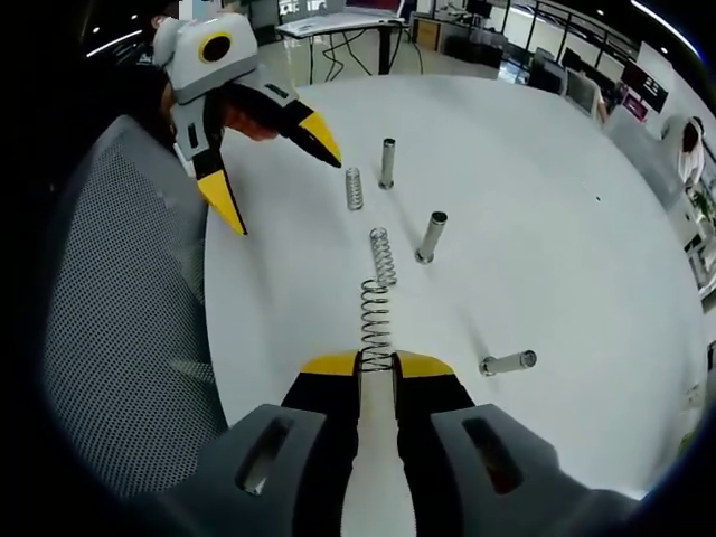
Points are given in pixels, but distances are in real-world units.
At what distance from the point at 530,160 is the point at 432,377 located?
439 millimetres

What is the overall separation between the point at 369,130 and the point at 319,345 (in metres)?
0.318

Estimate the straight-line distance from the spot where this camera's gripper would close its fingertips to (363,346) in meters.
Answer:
0.049

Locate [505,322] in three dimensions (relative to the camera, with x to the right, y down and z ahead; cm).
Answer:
(12.4, 5.8, 18.2)

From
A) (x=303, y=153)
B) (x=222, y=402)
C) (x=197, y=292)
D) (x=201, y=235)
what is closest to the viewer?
(x=222, y=402)

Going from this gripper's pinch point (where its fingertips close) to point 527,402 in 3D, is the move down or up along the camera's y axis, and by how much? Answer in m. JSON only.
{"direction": "down", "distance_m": 0.062}

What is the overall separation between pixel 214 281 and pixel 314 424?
201mm

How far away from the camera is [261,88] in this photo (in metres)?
0.138

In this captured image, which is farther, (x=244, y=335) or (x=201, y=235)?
(x=201, y=235)

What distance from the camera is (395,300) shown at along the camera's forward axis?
19.4 centimetres

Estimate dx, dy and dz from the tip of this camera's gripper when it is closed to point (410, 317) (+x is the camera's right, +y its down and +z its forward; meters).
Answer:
(0.031, -0.014, 0.061)

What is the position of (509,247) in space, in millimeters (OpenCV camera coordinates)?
(156, -12, 226)

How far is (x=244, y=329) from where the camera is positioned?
17.6 centimetres

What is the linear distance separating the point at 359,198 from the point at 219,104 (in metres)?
0.177

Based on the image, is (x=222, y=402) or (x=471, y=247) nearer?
(x=222, y=402)

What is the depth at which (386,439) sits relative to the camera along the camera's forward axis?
0.439ft

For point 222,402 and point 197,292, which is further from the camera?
point 197,292

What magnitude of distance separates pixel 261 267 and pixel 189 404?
0.505 feet

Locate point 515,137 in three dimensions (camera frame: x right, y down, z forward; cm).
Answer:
(30.6, -25.1, 37.2)

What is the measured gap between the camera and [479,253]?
0.725ft

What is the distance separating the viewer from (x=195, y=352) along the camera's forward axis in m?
0.176

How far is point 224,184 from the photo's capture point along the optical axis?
0.438 feet

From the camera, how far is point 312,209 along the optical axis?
0.809 ft

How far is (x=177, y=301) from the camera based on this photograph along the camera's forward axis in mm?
184

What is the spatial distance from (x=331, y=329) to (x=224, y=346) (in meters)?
0.097

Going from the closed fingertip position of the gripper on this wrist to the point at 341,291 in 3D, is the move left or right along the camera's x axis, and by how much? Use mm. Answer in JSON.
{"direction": "left", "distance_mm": 25}

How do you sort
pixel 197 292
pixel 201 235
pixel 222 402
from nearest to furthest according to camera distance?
pixel 222 402, pixel 197 292, pixel 201 235
